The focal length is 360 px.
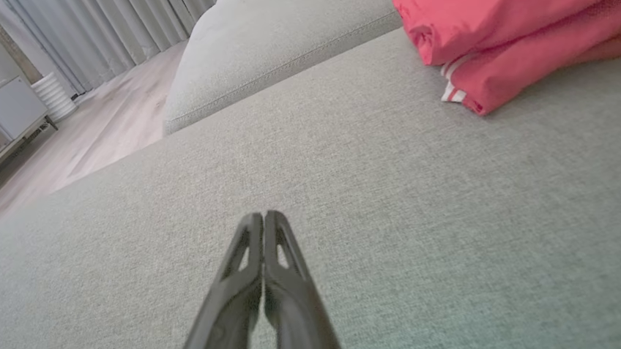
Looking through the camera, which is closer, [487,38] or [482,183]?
[482,183]

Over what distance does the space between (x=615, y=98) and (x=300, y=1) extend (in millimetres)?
656

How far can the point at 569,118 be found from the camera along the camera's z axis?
0.662 ft

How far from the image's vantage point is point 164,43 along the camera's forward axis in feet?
11.518

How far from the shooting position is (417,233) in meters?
0.176

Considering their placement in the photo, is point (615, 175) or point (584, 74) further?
point (584, 74)

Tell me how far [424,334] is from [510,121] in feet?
0.434

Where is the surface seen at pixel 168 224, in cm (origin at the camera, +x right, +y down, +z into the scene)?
(-10.3, 3.6, 24.9)

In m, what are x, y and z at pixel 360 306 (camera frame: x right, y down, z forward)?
(0.022, 0.057, 0.158)

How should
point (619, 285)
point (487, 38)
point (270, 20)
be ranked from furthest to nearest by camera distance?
point (270, 20)
point (487, 38)
point (619, 285)

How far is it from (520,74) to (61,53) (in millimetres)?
4307

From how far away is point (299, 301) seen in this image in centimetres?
6.9

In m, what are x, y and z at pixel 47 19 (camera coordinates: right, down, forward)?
(-2.541, -1.521, 3.230)

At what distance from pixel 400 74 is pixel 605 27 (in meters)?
0.127

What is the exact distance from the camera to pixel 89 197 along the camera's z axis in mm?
351

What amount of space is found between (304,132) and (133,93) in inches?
105.93

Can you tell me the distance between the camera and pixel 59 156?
2062mm

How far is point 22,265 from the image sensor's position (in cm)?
28.7

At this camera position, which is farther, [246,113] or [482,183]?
[246,113]

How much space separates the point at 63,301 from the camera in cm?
22.5

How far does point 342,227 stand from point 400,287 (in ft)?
0.148

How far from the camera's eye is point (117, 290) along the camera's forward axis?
0.214 metres

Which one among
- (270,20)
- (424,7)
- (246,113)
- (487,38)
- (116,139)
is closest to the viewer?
(487,38)
